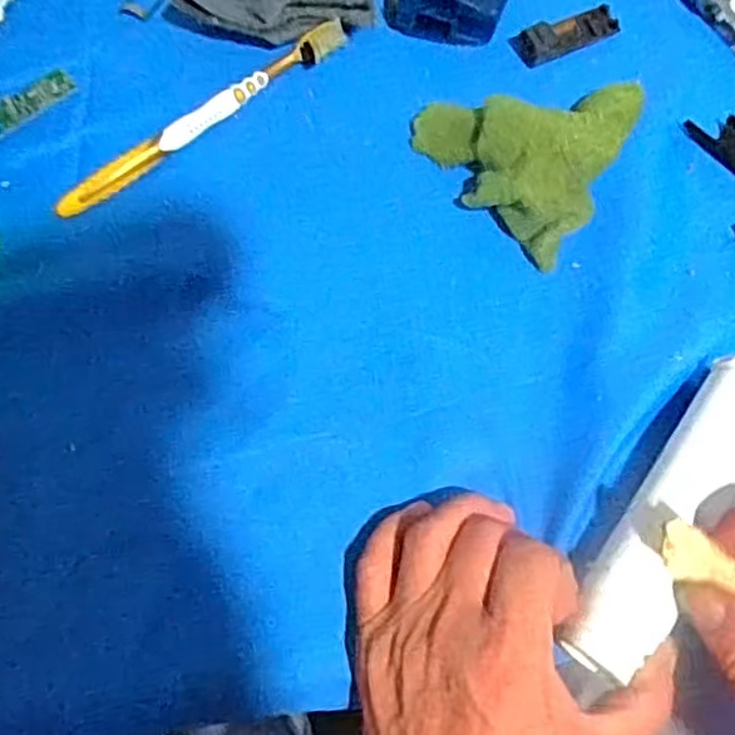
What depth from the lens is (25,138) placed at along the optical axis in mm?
407

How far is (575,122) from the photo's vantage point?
36.3cm

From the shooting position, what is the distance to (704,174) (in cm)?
38.3

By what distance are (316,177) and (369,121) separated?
0.149 feet

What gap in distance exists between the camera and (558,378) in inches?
13.47

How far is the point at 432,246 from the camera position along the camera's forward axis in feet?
1.250

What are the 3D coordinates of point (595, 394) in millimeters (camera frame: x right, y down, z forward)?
(101, 12, 334)

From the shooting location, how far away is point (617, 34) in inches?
16.54

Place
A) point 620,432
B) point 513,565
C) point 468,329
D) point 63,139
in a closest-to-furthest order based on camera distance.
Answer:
point 513,565 → point 620,432 → point 468,329 → point 63,139

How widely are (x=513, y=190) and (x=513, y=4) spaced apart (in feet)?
0.472

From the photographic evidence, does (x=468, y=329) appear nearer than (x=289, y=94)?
Yes

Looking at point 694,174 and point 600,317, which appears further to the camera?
point 694,174

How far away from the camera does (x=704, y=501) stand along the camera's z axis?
0.952ft

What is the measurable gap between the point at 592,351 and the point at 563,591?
0.361 feet

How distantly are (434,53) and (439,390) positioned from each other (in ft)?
0.657

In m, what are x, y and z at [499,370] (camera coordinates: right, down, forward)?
(0.062, 0.001, 0.350)

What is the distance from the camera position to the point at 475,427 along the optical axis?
341mm

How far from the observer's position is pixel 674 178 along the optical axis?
1.245 ft

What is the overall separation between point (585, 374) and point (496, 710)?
5.97 inches

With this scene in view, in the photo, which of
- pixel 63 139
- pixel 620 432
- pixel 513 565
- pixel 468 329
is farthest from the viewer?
pixel 63 139

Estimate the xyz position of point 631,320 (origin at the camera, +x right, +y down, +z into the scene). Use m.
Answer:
(0.121, -0.022, 0.343)

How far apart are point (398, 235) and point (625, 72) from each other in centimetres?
16.2
